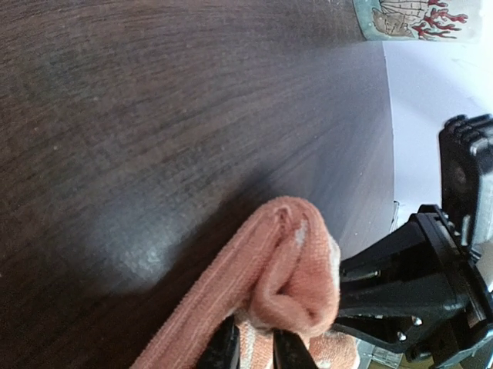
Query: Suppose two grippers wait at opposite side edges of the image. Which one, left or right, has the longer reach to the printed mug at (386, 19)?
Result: left
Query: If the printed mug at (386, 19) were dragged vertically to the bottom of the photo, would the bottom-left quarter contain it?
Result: no
